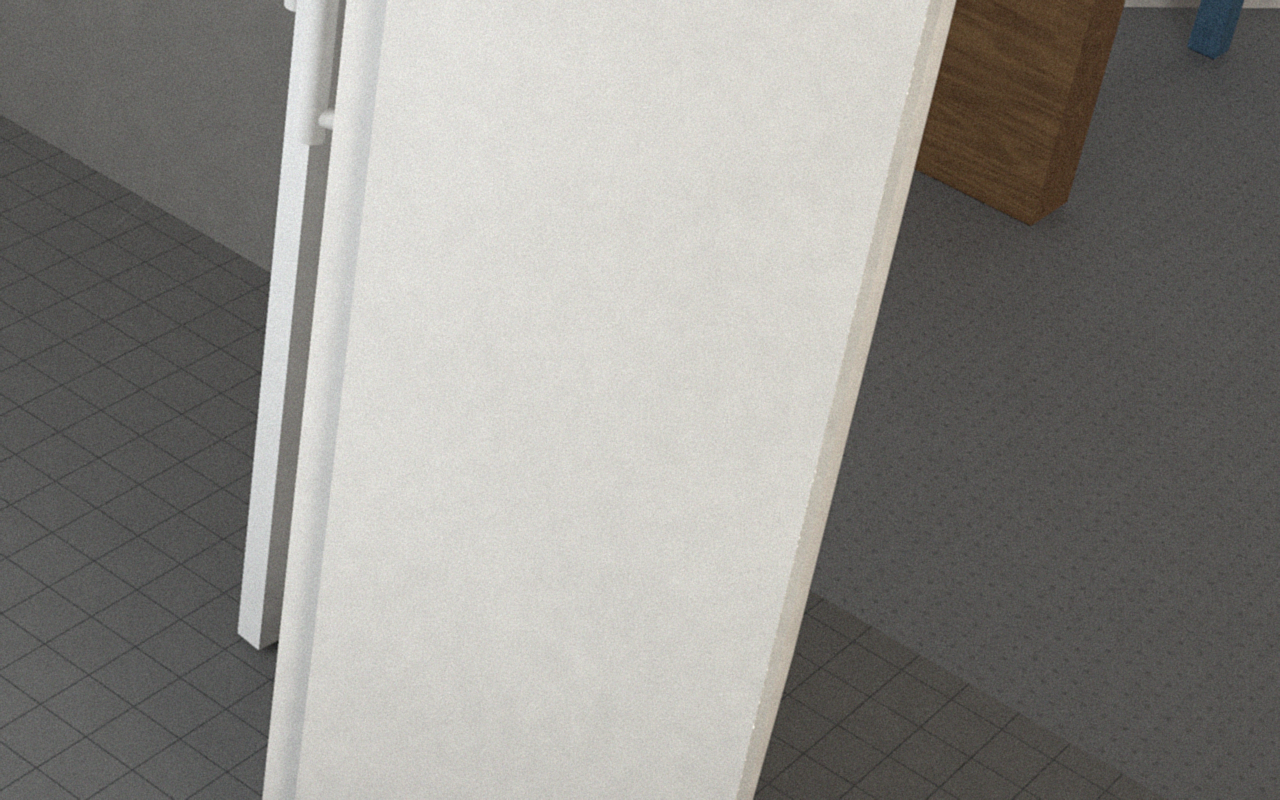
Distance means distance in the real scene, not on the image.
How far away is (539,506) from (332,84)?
198 millimetres

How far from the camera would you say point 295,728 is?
3.255 ft

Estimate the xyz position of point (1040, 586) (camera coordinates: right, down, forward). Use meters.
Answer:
(0.398, 0.185, 2.659)

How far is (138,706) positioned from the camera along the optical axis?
3.648ft

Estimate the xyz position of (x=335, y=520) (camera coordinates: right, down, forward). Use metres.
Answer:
(-0.105, 0.042, 0.926)

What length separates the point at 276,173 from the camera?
282.8 centimetres

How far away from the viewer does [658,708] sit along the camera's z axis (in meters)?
0.94

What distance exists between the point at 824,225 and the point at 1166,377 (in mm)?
2260

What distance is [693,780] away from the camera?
95.4 cm

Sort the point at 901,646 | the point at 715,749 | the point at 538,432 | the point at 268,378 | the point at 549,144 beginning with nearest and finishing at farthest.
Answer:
1. the point at 549,144
2. the point at 538,432
3. the point at 715,749
4. the point at 268,378
5. the point at 901,646

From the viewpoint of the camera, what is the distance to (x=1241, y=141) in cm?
352.5

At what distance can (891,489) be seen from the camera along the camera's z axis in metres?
2.75

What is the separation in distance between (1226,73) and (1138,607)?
126.1 centimetres

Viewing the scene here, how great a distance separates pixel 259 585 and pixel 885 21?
0.46 metres

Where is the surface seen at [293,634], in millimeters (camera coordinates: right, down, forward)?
(-125, 85, 968)

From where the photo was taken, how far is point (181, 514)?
1220 millimetres

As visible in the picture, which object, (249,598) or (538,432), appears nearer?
(538,432)

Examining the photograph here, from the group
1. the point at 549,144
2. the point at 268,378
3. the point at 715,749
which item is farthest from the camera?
the point at 268,378

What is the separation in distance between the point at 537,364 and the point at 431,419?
0.05 m

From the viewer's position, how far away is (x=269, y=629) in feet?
3.76

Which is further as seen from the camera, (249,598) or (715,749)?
(249,598)

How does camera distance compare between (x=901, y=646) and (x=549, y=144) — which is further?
(x=901, y=646)

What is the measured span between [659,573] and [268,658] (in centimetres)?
29.8
